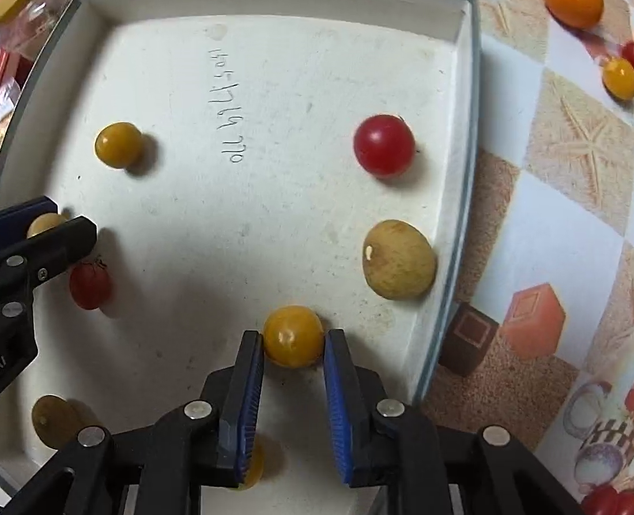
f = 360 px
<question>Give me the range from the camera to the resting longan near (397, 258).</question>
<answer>In camera coordinates, the resting longan near (397, 258) has a depth of 4.3 in.</answer>
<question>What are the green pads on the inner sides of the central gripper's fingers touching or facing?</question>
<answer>The pads are blue rather than green, and they face the small yellow-orange fruit between the fingers.</answer>
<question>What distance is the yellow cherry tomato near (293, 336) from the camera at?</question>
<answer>The camera sees the yellow cherry tomato near (293, 336) at a depth of 4.5 in.</answer>
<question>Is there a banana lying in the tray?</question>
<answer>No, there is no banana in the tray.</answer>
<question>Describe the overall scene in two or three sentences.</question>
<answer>Black gripper fingers with blue inner pads reach into a pale, shallow tray and close around a small yellow-orange round fruit. Other small red, yellow and tan-brown round fruits are scattered in the tray, and another dark gripper shows at the left edge. The tray sits on a patterned surface with starfish and shell designs.</answer>
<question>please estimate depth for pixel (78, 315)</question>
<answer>In camera coordinates, pixel (78, 315) has a depth of 5.6 in.</answer>
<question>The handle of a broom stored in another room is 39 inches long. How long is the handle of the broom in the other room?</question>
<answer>39 inches</answer>
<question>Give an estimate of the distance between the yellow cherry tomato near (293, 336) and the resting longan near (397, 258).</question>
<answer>The distance from the yellow cherry tomato near (293, 336) to the resting longan near (397, 258) is 1.7 in.</answer>
